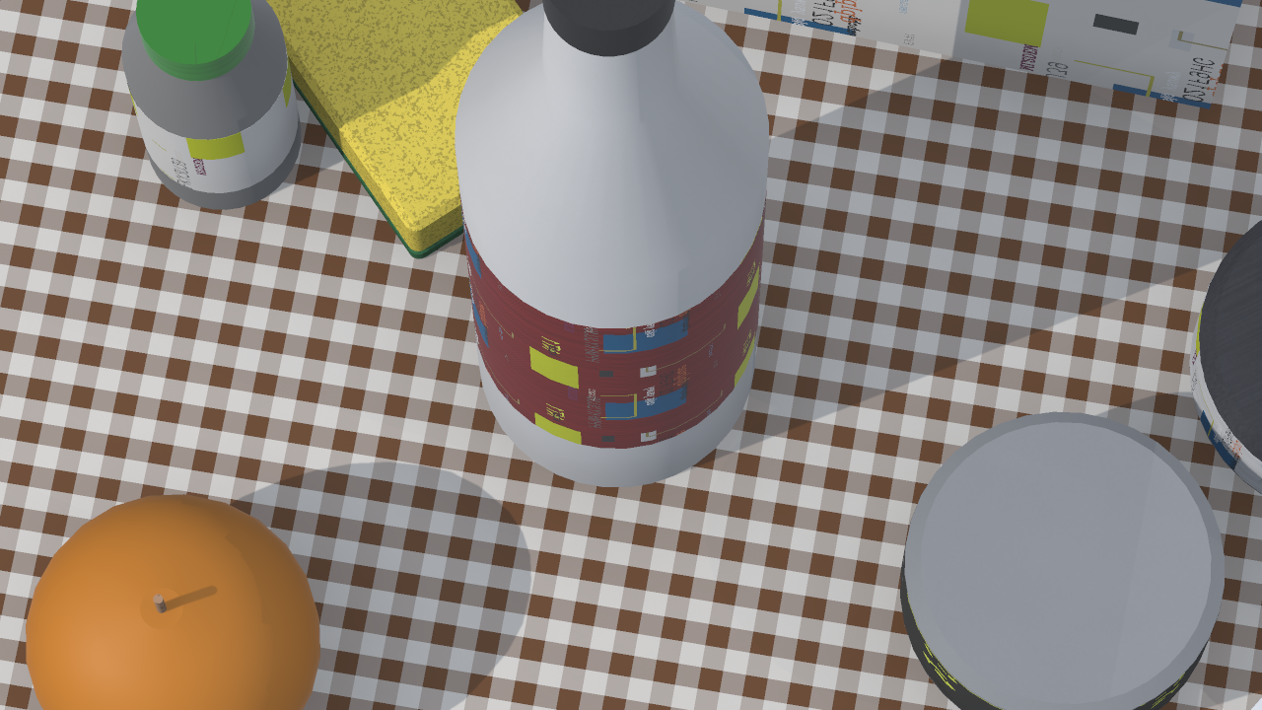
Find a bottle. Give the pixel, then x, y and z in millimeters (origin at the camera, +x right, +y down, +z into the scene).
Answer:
[614, 234], at (-4, -29, 1267)

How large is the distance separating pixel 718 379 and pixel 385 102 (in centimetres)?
13.4

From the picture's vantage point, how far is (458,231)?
147.6 cm

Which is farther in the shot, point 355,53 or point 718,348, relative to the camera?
point 355,53

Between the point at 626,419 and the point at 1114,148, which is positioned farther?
the point at 1114,148

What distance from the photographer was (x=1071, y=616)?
141.3 cm

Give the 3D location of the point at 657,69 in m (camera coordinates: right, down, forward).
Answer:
(0.006, -0.065, 1.216)

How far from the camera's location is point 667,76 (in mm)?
1228

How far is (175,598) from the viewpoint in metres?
1.378

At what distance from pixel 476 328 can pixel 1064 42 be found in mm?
185

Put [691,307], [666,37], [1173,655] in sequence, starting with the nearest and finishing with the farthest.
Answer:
[666,37]
[691,307]
[1173,655]

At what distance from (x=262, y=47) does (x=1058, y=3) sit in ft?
0.701

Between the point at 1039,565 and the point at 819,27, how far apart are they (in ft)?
0.576

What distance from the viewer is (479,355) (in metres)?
1.437

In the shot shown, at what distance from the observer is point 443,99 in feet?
4.797

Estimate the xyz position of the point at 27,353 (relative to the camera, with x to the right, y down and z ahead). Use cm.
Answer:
(-16.6, 0.0, 147.1)

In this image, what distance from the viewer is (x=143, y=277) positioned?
1478 mm

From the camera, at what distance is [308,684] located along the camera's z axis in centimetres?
140.2
